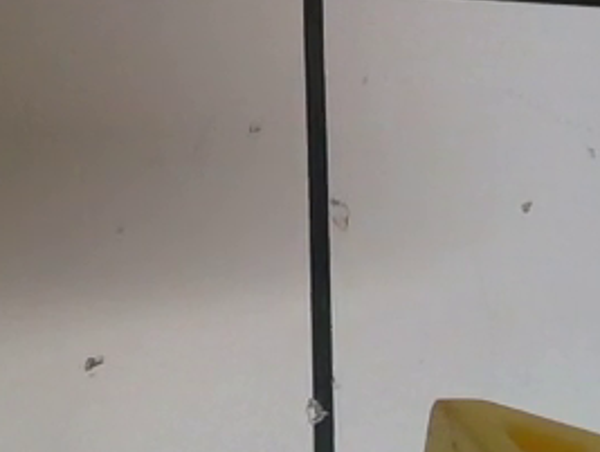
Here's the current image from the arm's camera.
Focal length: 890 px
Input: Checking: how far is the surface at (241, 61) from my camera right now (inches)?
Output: The depth is 6.3 in.
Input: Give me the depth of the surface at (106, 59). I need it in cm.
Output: Somewhere near 15.0 cm.
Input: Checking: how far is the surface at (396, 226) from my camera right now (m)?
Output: Estimated at 0.171 m.
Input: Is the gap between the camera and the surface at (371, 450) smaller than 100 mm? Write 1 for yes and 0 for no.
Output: 0
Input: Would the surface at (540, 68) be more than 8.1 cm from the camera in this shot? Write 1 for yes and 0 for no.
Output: 1
